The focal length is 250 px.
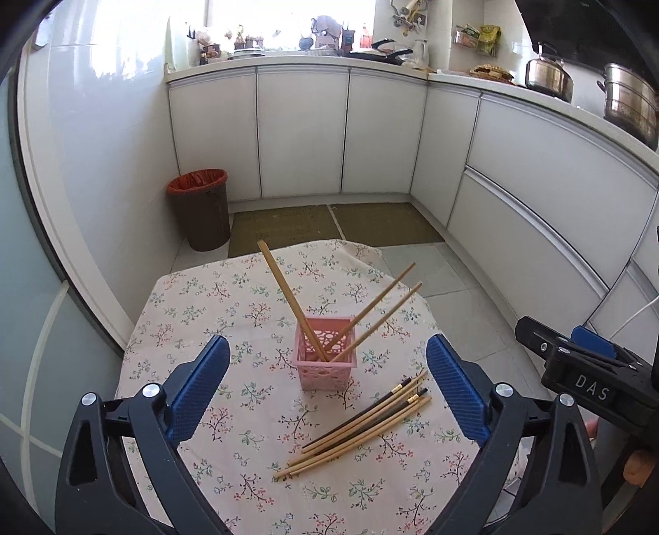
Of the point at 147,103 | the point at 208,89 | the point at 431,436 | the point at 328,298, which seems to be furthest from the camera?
the point at 208,89

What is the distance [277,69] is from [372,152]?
617mm

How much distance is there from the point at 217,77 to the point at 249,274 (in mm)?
899

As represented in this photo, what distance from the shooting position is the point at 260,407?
0.331 meters

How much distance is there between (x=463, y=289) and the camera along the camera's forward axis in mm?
919

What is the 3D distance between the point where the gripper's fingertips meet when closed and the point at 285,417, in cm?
27.3

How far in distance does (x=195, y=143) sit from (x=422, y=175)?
1.125 metres

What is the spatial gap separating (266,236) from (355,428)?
0.943 m

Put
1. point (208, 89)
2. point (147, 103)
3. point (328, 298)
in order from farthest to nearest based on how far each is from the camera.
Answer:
point (208, 89) → point (147, 103) → point (328, 298)

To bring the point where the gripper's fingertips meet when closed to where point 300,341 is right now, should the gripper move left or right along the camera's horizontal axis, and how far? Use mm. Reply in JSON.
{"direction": "left", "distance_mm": 38}

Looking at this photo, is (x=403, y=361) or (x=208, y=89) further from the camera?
(x=208, y=89)

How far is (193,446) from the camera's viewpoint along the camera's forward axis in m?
0.264

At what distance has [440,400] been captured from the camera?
345 mm

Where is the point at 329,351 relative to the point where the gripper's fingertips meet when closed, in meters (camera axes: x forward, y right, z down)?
(0.229, -0.001, 0.086)

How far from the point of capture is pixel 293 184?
1.206 metres

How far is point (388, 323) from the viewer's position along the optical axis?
0.465m

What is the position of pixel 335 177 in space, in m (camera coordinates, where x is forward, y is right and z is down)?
(1.229, 0.030, -0.464)

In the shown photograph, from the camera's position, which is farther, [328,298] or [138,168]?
[138,168]

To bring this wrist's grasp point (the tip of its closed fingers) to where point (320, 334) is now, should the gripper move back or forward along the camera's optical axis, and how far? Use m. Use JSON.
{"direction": "forward", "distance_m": 0.232}

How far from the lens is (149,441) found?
45 mm

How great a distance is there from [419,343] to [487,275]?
62.4cm

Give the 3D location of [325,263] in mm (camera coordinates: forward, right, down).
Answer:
(575, -10, -13)

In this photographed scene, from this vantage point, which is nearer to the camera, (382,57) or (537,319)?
(537,319)

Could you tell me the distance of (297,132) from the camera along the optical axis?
1029mm

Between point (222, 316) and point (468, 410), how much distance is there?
462 millimetres

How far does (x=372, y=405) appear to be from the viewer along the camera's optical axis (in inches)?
13.30

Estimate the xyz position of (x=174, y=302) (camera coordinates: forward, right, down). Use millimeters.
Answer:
(468, -333, 70)
